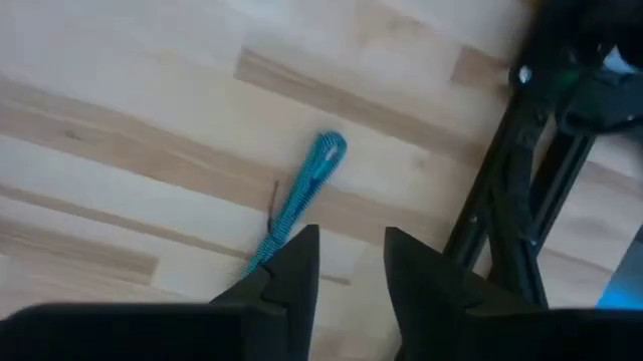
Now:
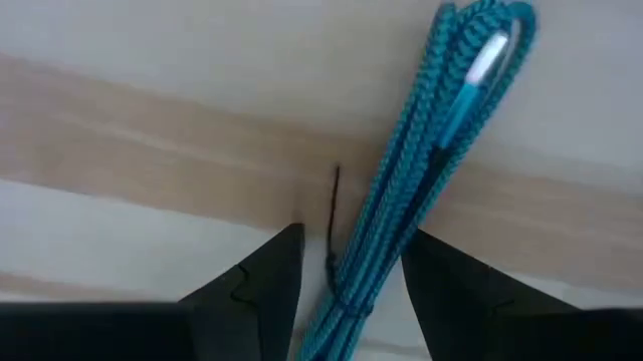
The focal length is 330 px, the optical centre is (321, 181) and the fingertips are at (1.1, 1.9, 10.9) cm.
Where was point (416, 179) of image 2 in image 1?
[305, 189]
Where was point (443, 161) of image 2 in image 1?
[314, 184]
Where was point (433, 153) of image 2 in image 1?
[311, 180]
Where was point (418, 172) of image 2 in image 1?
[306, 186]
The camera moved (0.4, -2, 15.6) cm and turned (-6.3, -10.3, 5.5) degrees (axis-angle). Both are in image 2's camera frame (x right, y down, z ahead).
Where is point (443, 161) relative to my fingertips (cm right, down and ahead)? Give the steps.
Same point in image 1: (314, 184)
Lens distortion: small
Without the rotation = (314, 184) rotated by (6.3, 10.3, -5.5) degrees = (372, 145)
Shift in x = 372 - 443 = -71 px
Pixels from centre = 372 - 321 = 51 px
Depth = (focal length * move right - pixels from centre * move ahead) / shift = (330 * 0.4 - 51 * 15.6) / (-71) = (132 - 795.6) / (-71) = -663.6 / (-71) = 9.3 cm
Right of the camera = (x - centre x) * depth / focal length = (443 - 321) * 9.3 / 330 = 3.4 cm
Down from the camera = (y - centre y) * depth / focal length = (161 - 181) * 9.3 / 330 = -0.6 cm
From the fingertips = (right, down, depth) - fingertips = (3.4, -0.6, 9.3) - (1.1, 1.9, 10.9) = (2.3, -2.5, -1.6) cm
Would the fingertips close on that exact spot? no
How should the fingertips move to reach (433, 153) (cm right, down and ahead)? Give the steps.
Same point in image 1: (311, 180)
Lens distortion: small
Without the rotation = (311, 180) rotated by (6.3, 10.3, -5.5) degrees = (369, 141)
Shift in x = 369 - 433 = -64 px
Pixels from centre = 369 - 321 = 48 px
Depth = (focal length * move right - pixels from centre * move ahead) / shift = (330 * 0.4 - 48 * 15.6) / (-64) = (132 - 748.8) / (-64) = -616.8 / (-64) = 9.6 cm
Right of the camera = (x - centre x) * depth / focal length = (433 - 321) * 9.6 / 330 = 3.3 cm
Down from the camera = (y - centre y) * depth / focal length = (153 - 181) * 9.6 / 330 = -0.8 cm
From the fingertips = (right, down, depth) - fingertips = (3.3, -0.8, 9.6) - (1.1, 1.9, 10.9) = (2.2, -2.7, -1.3) cm
Would the fingertips close on that exact spot? no
